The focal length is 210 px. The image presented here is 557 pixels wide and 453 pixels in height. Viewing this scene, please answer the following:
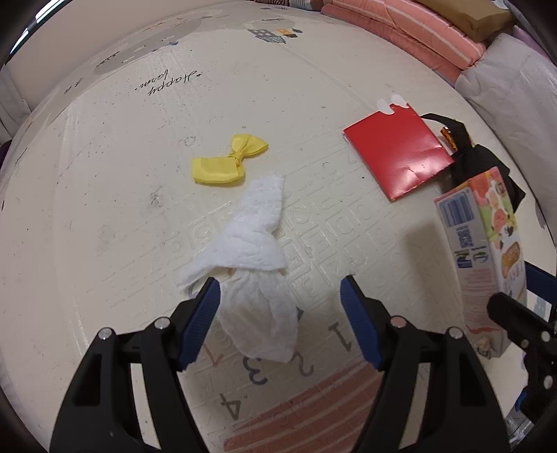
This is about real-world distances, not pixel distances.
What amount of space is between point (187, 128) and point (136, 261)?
146 millimetres

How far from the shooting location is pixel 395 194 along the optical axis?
6.69 inches

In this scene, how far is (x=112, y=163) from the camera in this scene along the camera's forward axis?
18.0cm

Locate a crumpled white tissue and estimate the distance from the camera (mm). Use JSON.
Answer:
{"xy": [252, 264], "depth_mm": 128}

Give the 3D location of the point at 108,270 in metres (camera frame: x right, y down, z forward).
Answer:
(-0.150, 0.039, 0.140)

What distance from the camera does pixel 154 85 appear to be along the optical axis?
0.771 feet

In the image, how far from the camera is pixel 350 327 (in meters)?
0.136

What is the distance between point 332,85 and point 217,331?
30.7 cm

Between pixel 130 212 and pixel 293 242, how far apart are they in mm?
149

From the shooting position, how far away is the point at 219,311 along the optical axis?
5.24 inches

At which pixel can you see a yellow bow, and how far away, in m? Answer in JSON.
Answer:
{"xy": [226, 160], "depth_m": 0.172}

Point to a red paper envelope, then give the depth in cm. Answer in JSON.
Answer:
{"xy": [397, 153], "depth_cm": 17.1}

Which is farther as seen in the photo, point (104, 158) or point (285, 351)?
point (104, 158)

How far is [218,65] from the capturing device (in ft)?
0.824

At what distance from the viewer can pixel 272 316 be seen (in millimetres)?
131

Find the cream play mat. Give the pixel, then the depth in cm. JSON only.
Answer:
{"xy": [104, 208], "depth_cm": 16.1}

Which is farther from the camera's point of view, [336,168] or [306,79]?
[306,79]

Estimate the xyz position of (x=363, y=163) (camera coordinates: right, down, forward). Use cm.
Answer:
(8.1, -6.1, 18.9)

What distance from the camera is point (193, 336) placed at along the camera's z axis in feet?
0.252

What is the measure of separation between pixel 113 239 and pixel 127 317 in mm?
72

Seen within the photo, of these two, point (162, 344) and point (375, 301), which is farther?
point (375, 301)
